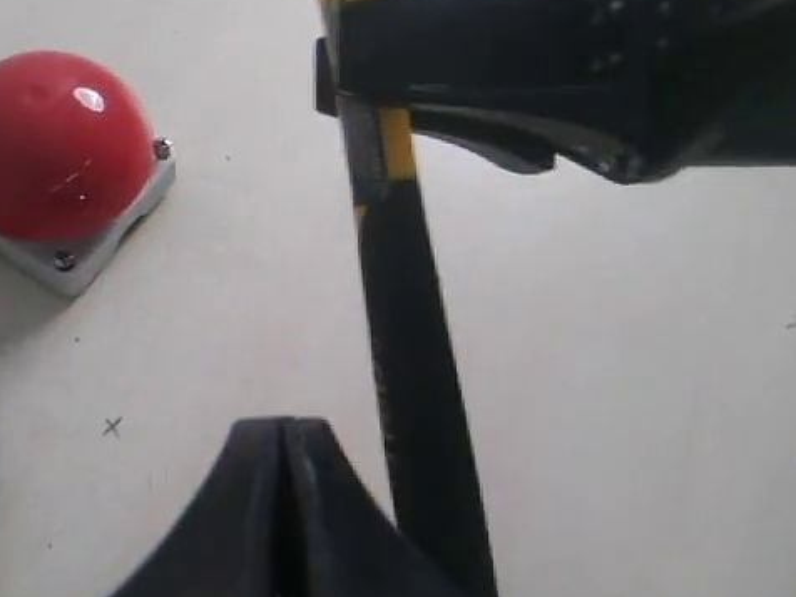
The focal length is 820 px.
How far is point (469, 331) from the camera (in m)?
0.400
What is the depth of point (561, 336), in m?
0.406
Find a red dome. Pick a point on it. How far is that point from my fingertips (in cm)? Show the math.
Where the fingertips would meet: pixel (289, 478), depth ≈ 12.0 cm
Red dome: pixel (44, 144), depth ≈ 33.3 cm
Forward = object depth - fingertip depth = 33.3 - 12.0 = 21.3 cm
Right of the fingertips ≈ -9.6 cm
Down from the fingertips ≈ -7.8 cm
Distance = √(forward² + right² + down²) = √(21.3² + (-9.6)² + (-7.8)²) = 24.6 cm
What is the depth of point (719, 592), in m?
0.360
